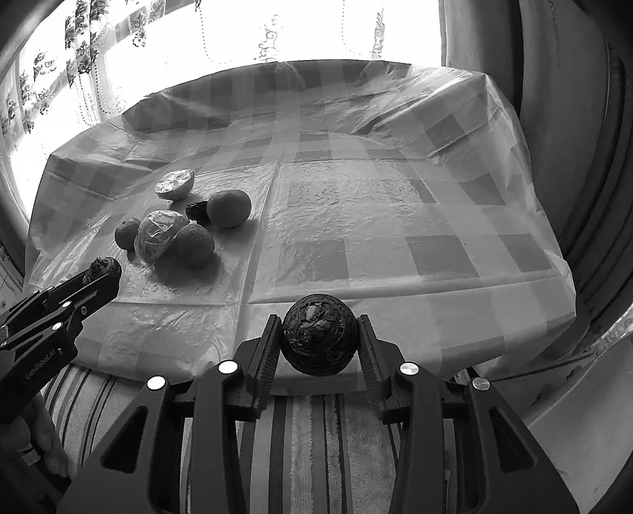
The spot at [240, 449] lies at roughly 11.0 cm from the camera.
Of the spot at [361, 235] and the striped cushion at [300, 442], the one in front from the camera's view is the striped cushion at [300, 442].
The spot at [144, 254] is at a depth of 18.6 cm.
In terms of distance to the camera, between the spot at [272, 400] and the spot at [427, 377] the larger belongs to the spot at [272, 400].
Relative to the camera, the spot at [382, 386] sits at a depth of 7.2 cm.
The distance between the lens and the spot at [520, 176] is 21.4 cm.
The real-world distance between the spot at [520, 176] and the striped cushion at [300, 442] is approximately 35.4 cm.
